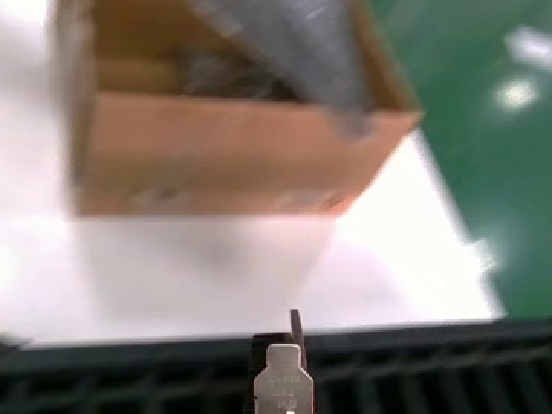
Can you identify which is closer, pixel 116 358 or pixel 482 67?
pixel 116 358

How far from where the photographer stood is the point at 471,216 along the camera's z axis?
199.4cm

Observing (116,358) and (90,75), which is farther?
(90,75)

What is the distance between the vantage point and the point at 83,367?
36.7cm

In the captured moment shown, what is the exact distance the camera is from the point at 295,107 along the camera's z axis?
21.01 inches

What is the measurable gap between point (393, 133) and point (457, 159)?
1.618 meters

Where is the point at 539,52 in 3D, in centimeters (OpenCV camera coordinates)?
(118.4, -69.3, 279.7)

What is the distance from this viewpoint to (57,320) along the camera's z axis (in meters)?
0.516

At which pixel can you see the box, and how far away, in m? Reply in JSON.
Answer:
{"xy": [219, 147], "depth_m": 0.548}

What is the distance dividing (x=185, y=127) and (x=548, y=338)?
0.360 meters

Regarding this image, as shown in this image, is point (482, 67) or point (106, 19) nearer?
point (106, 19)

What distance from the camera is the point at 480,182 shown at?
2.102 meters

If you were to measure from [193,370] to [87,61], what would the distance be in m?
0.262

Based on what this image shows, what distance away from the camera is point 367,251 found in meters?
0.696

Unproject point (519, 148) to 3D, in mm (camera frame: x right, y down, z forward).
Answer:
(908, -215, 2298)

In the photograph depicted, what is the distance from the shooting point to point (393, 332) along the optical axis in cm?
45.2

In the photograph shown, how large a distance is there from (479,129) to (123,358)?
2.115 metres

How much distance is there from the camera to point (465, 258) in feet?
2.440
